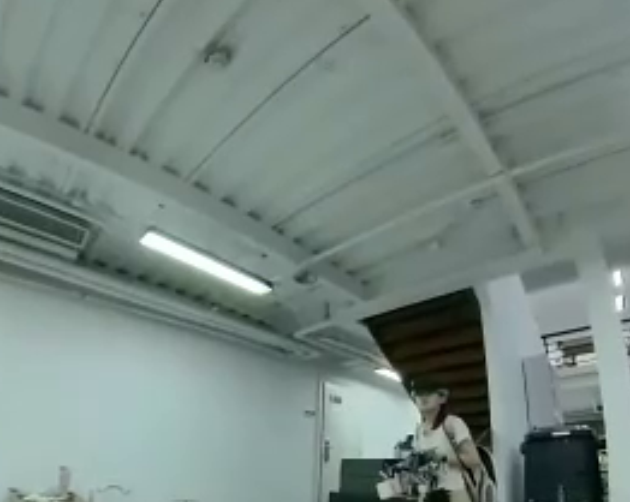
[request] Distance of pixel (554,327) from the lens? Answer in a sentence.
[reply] Its depth is about 23.1 ft.
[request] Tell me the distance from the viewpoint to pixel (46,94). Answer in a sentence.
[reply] Pixel (46,94) sits about 6.0 ft away.
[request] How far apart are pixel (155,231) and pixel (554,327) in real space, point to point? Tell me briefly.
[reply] Straight line: 26.1 ft.
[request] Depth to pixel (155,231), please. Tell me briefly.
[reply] Approximately 8.1 ft.
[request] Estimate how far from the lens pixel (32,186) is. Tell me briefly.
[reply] Estimated at 7.9 ft.
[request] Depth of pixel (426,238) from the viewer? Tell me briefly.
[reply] 10.1 ft, roughly.
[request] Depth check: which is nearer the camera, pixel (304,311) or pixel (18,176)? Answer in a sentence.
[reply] The closer one is pixel (18,176).
